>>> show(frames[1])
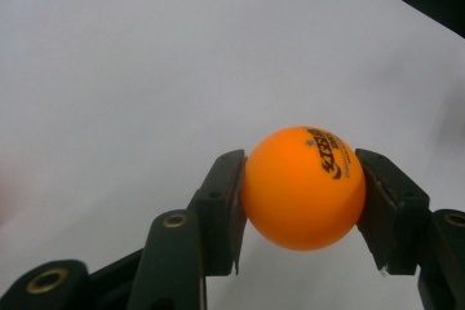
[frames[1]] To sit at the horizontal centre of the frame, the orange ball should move left.
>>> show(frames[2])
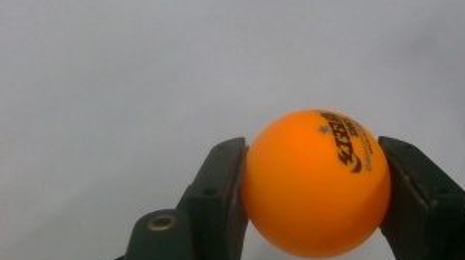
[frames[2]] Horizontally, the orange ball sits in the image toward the right.
